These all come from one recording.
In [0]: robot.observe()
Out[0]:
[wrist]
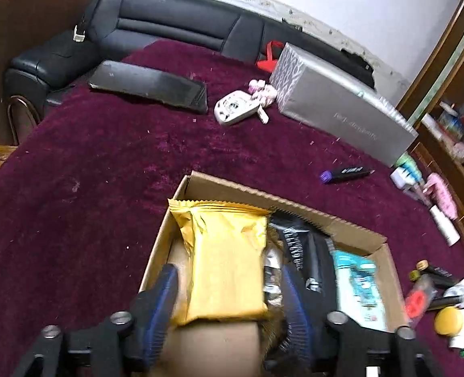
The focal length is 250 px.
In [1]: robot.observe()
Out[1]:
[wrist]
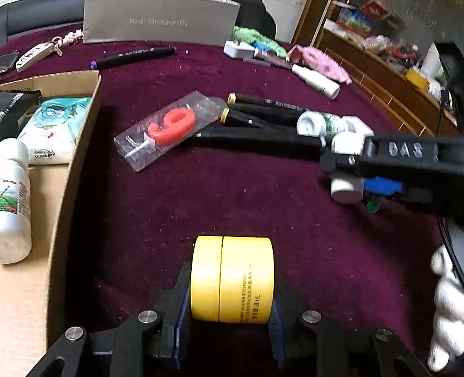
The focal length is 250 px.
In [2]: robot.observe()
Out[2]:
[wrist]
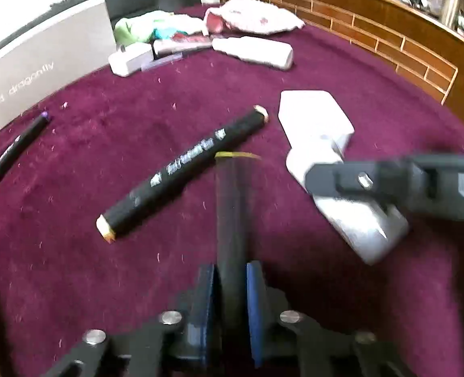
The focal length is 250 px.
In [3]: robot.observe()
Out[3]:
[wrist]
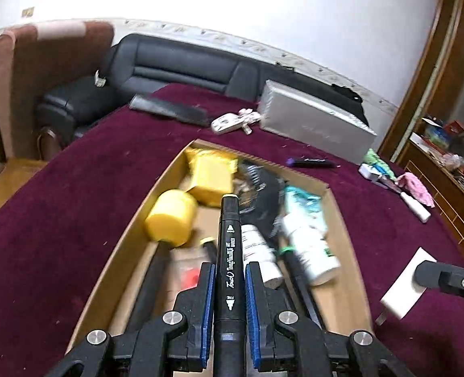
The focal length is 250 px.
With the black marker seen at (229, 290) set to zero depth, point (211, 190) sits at one hundred fifty-six millimetres.
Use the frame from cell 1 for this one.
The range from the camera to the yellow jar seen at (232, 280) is ninety-six millimetres.
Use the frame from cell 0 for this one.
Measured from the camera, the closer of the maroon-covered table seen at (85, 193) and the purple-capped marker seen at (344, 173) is the maroon-covered table.
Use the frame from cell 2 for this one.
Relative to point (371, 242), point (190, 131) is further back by eighty-five millimetres.
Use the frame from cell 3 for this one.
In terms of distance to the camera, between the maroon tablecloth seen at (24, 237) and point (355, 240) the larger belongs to point (355, 240).
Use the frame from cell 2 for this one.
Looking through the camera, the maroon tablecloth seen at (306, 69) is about two hundred sixty-two millimetres away.
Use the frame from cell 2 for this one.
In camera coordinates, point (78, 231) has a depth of one hundred forty-two millimetres.
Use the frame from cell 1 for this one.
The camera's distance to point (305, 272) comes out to one hundred forty-nine millimetres.
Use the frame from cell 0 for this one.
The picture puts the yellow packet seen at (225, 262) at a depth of one hundred thirty-seven millimetres.
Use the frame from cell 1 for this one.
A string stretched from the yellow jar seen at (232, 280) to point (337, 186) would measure one hundred thirty-six millimetres.
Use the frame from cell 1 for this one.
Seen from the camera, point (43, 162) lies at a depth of one hundred forty-three millimetres.
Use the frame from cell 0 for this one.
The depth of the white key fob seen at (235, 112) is three hundred nineteen millimetres.
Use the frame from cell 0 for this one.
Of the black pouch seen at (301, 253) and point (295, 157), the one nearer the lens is the black pouch seen at (301, 253).
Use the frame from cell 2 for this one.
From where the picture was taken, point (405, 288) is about one hundred fourteen millimetres away.
